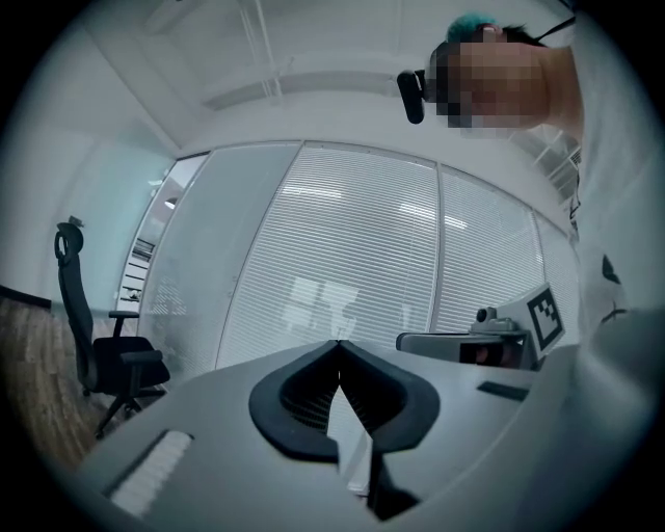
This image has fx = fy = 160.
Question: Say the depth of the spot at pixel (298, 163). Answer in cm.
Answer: 107.4

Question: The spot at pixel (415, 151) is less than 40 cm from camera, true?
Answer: no

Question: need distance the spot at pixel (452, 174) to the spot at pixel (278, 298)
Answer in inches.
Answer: 59.9

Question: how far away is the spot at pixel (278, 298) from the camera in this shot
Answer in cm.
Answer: 81.9

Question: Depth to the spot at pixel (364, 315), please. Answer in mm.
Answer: 757

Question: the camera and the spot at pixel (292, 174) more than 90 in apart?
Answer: no

